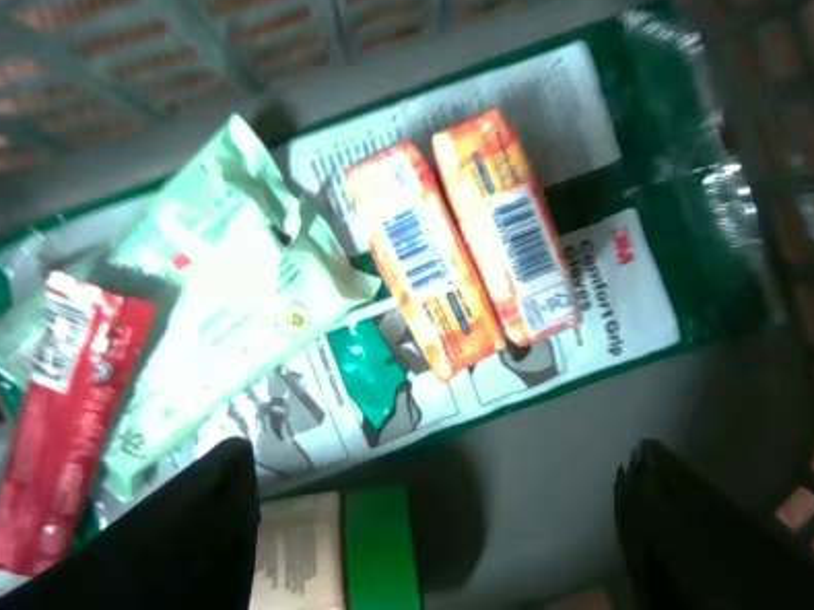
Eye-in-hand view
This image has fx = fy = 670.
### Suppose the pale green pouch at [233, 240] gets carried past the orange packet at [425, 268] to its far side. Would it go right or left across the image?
right

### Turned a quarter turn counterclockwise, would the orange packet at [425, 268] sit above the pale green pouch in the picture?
yes

